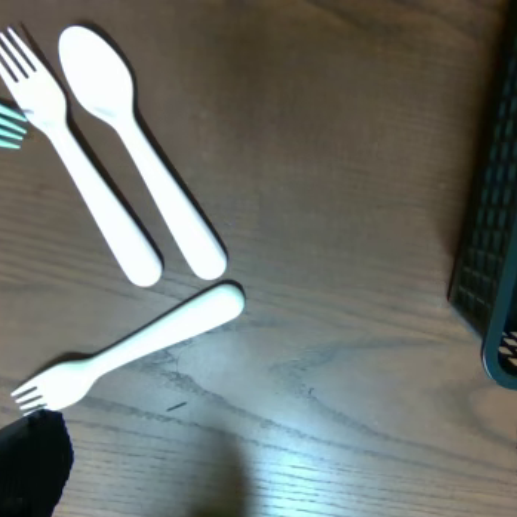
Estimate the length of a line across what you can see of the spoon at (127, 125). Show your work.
Physical span ≈ 16.4 cm
Edge pixels: (68, 27), (218, 276)
Span in pixels = √((218 - 68)² + (276 - 27)²) = 291 px
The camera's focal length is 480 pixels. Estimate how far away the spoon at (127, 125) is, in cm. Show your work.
Depth = focal length × physical span / span in pixels = 480 × 16.4 / 291 = 27.1 cm
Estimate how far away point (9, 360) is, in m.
0.301
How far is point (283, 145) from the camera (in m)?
0.289
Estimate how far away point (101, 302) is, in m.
0.298
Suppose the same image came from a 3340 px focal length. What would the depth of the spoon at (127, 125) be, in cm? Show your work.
Depth = focal length × physical span / span in pixels = 3340 × 16.4 / 291 = 188.2 cm
